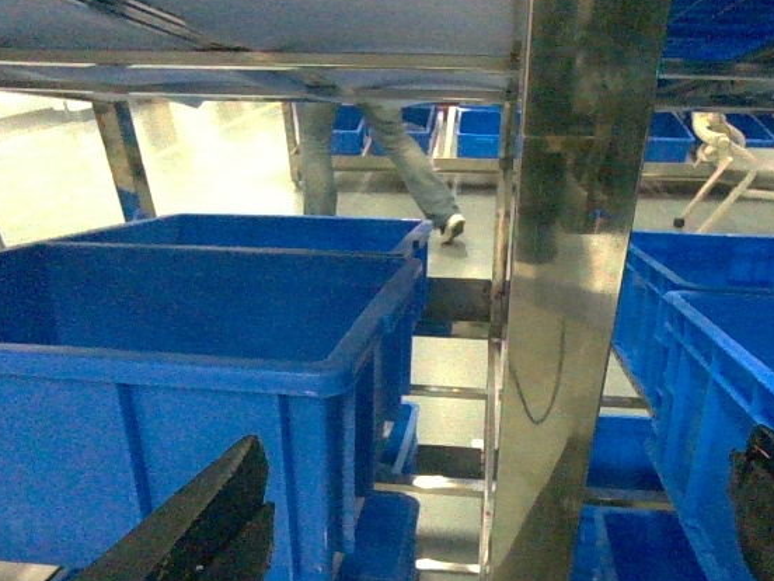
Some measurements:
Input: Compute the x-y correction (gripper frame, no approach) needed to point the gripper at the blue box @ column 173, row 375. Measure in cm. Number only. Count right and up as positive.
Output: -17.0, -12.1
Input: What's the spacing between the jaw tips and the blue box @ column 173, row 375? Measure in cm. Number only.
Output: 28.6
